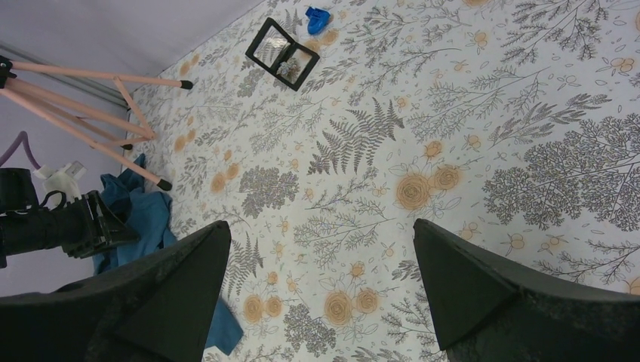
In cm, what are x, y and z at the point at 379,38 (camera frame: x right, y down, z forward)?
(8.2, -21.4, 47.3)

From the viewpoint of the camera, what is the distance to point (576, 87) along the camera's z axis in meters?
0.321

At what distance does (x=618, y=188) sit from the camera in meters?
0.286

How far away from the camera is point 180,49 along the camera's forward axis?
2.594ft

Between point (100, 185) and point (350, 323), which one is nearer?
point (350, 323)

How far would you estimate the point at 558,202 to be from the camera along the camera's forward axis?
1.008 feet

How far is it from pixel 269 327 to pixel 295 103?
1.132 feet

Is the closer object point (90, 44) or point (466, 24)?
point (466, 24)

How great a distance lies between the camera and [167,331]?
90 mm

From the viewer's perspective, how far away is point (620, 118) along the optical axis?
0.297 meters

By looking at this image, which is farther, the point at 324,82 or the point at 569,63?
the point at 324,82

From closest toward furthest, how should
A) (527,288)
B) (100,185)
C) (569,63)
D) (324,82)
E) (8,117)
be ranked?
(527,288), (569,63), (324,82), (8,117), (100,185)

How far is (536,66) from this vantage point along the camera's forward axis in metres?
0.346

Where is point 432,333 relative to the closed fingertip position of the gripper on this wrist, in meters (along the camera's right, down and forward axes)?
(0.115, 0.138, 0.192)

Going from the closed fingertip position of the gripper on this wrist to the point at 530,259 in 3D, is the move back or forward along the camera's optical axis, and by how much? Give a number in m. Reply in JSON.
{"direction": "forward", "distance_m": 0.159}

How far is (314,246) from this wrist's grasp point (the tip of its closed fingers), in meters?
0.307

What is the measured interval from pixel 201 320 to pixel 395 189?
0.319 metres

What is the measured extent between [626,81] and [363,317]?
35.5cm

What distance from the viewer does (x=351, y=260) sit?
16.24 inches

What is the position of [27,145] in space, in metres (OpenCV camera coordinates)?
(-0.692, -0.093, 0.756)

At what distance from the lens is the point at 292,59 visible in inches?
22.21

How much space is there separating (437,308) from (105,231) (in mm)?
582

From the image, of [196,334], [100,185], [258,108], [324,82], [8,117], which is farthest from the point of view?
[100,185]

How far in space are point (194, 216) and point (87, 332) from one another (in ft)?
1.934

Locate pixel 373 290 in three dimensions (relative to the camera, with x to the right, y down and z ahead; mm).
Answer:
(60, 126, 387)

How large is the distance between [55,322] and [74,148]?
3.273ft

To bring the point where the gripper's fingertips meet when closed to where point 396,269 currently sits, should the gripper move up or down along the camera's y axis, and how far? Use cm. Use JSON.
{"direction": "down", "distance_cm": 8.0}
